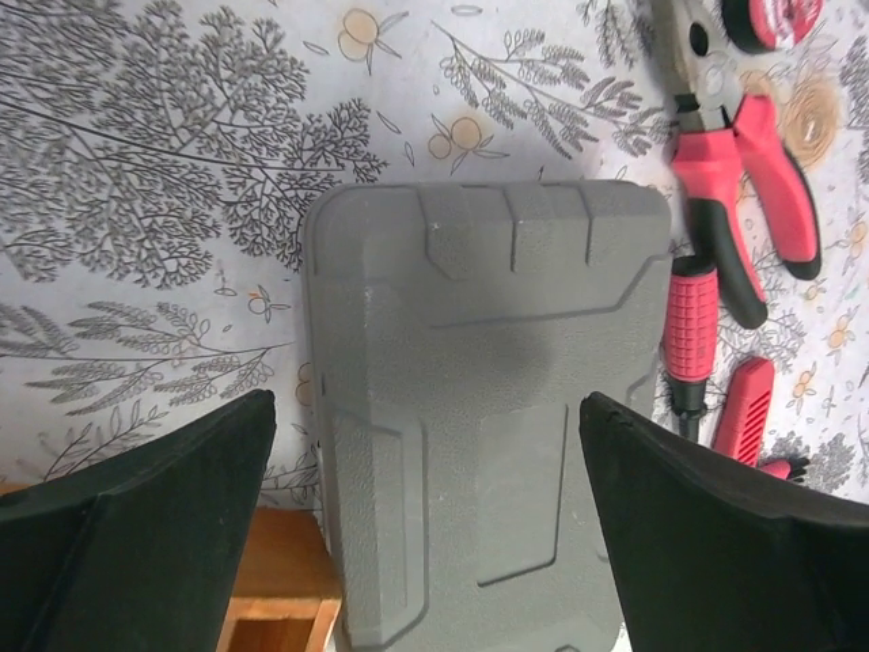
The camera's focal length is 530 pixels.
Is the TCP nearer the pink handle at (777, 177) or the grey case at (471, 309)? grey case
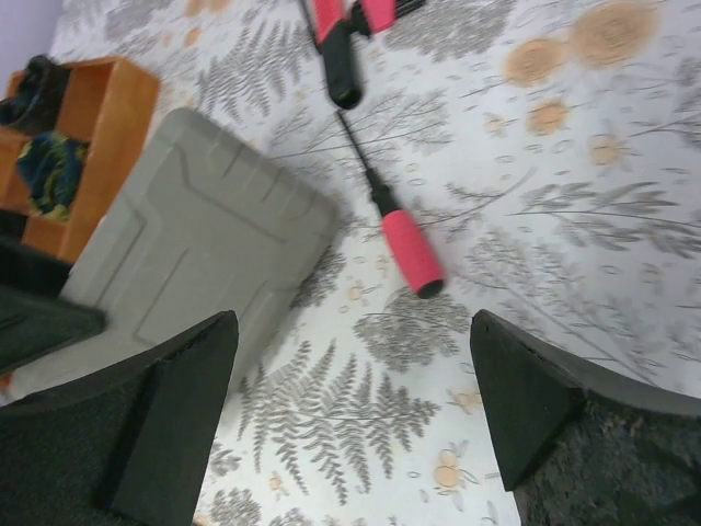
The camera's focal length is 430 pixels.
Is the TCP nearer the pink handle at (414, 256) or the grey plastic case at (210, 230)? pink handle
